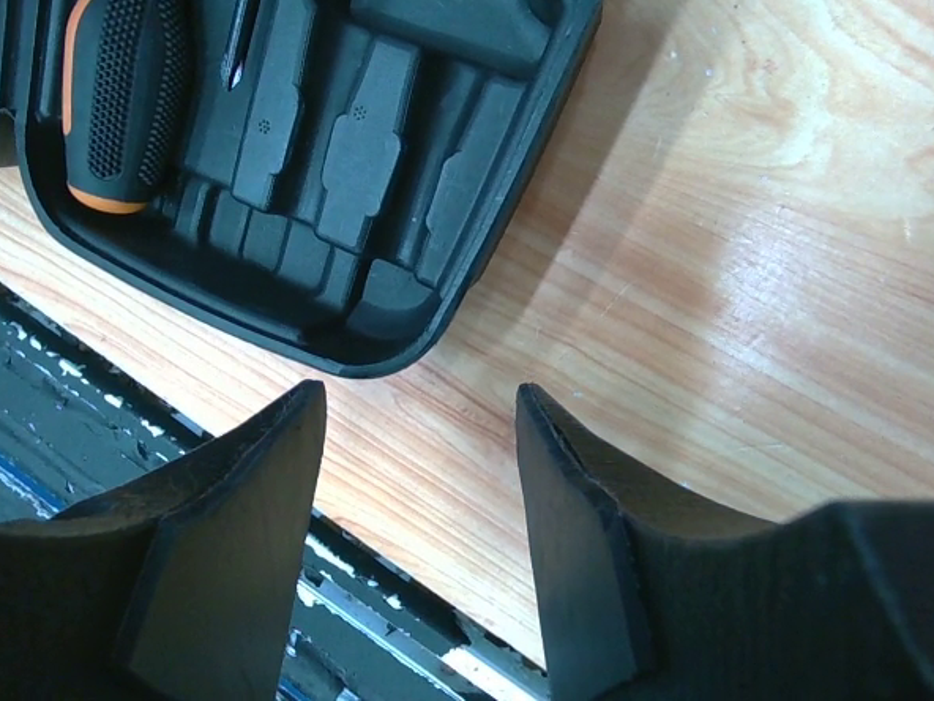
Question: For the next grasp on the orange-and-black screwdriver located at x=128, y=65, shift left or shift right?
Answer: It's left for the orange-and-black screwdriver located at x=128, y=65.

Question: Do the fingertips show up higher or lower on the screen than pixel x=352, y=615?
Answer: The fingertips are higher in the picture.

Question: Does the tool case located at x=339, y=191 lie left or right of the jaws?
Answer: For the tool case located at x=339, y=191, it's left.

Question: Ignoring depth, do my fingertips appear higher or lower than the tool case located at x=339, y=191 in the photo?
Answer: In the photo, the fingertips appear lower than the tool case located at x=339, y=191.

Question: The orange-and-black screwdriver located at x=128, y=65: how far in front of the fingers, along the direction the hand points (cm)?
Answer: Close to 7.1 centimeters.

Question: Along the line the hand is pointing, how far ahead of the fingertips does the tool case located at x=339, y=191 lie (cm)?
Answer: Approximately 4.3 centimeters.

